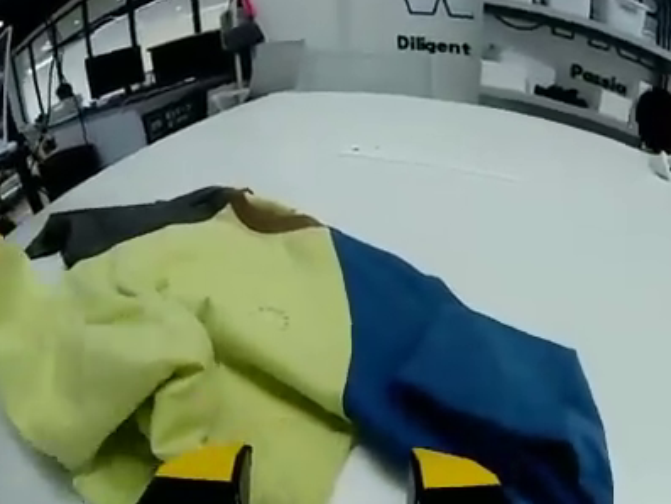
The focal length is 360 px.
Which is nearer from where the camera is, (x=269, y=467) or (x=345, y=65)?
(x=269, y=467)

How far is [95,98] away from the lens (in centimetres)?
219.5

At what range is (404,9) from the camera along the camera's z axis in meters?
2.14

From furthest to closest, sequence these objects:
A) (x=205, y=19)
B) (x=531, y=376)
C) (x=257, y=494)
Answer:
(x=205, y=19) → (x=531, y=376) → (x=257, y=494)

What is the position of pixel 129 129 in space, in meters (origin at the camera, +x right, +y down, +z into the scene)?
(-1.265, -0.799, 1.874)

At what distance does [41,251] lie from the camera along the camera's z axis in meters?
0.34

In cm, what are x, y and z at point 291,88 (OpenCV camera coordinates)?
(-27.5, -107.2, 215.7)

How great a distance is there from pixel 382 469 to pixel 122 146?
95.68 inches

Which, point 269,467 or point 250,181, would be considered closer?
point 269,467

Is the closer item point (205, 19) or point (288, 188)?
point (288, 188)

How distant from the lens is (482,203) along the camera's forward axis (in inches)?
14.78

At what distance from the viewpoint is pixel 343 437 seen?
159 millimetres

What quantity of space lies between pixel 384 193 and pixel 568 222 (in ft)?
0.71

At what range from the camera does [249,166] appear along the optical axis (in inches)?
19.34

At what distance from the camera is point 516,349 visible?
0.19 metres

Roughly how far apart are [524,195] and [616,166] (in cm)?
39.5

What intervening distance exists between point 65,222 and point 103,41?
505.4cm

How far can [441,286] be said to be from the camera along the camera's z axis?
0.25 meters

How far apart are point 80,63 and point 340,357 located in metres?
5.89

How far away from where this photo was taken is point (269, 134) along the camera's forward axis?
64.4 cm

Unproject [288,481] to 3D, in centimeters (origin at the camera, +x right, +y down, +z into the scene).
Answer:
(-2.1, 10.4, 13.9)

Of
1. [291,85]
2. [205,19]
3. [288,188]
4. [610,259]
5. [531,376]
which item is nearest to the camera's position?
[531,376]

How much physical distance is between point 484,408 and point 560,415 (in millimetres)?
42
